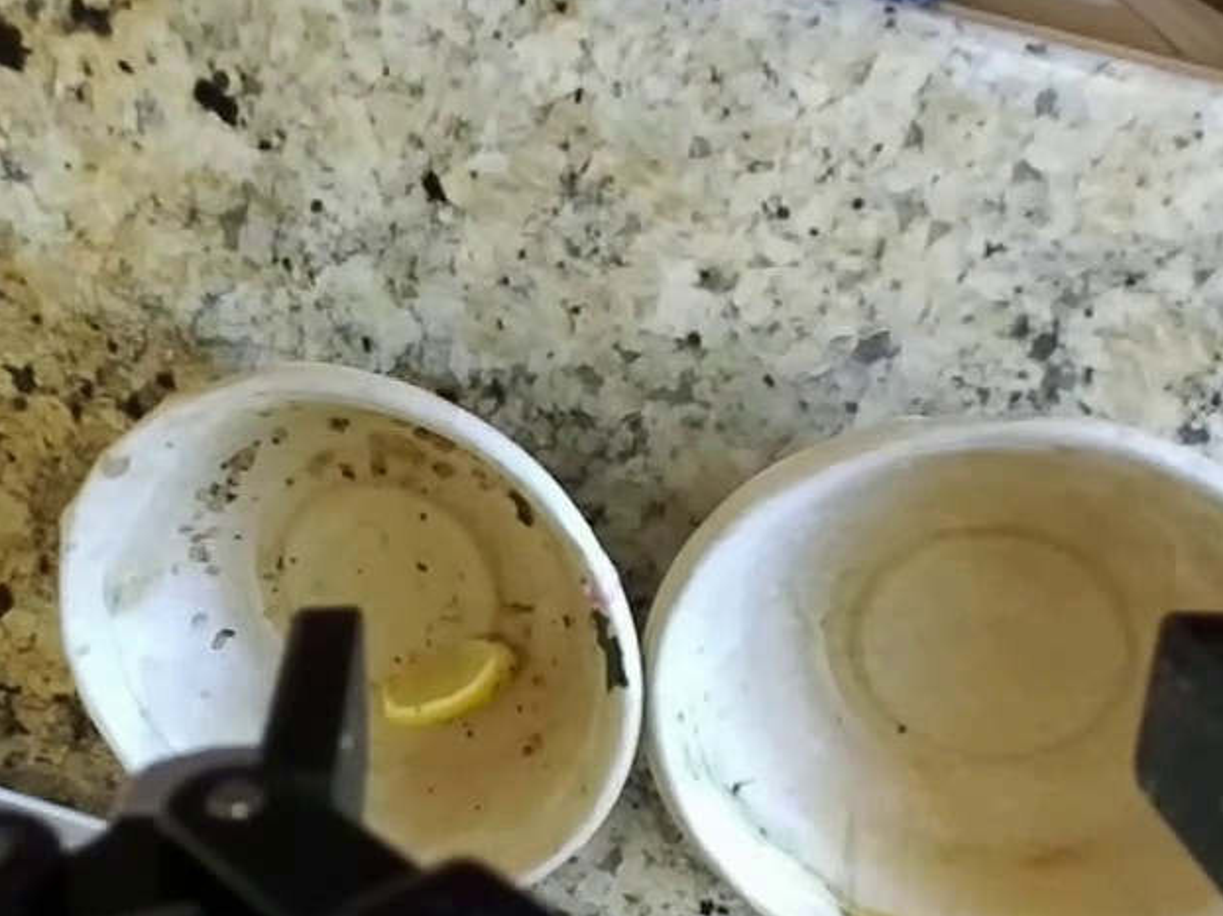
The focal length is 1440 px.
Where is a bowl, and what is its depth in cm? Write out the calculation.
Location: (303, 488)
Endpoints: (66, 513), (640, 693)
Span in the image = √((640 - 66)² + (693 - 513)²) = 602 px
Real span ≈ 19.9 cm
Depth = focal length · real span / span in the image = 1440 · 19.9 / 602 = 47.6 cm
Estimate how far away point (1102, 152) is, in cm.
40.5
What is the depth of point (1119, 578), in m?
0.45
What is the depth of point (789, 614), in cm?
48.6
